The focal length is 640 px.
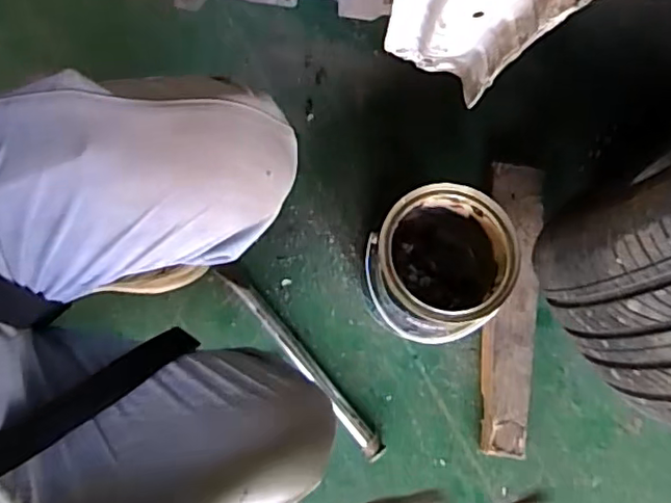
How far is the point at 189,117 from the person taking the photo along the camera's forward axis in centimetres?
43.8

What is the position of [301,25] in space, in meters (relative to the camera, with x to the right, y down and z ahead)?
(-0.051, -0.334, 0.935)

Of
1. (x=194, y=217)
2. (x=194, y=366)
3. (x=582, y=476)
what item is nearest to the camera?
(x=194, y=217)

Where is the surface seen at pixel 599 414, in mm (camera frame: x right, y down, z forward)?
(340, 210, 836)

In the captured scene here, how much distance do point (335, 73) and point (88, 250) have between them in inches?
21.87

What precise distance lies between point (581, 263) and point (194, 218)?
32.0 cm

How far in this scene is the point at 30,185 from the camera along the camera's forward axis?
1.423 feet

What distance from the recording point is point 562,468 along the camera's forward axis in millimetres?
812

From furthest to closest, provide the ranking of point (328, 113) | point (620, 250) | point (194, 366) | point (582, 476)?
point (328, 113) → point (582, 476) → point (194, 366) → point (620, 250)

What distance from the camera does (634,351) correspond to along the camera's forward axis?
1.742 ft

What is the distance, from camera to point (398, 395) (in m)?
0.830

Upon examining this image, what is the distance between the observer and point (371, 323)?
2.767 feet

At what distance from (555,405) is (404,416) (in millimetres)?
197

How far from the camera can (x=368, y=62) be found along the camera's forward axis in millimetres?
927

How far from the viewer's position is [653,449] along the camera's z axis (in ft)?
2.739

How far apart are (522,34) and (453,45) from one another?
0.175 feet

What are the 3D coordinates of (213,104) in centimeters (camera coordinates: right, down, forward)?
(-8.5, -10.3, 44.1)

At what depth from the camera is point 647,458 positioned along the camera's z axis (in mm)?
831

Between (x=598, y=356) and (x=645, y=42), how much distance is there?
1.501 ft

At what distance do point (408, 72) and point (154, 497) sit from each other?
26.32 inches

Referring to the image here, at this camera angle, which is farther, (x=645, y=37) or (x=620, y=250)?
(x=645, y=37)

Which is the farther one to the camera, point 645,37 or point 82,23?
point 82,23
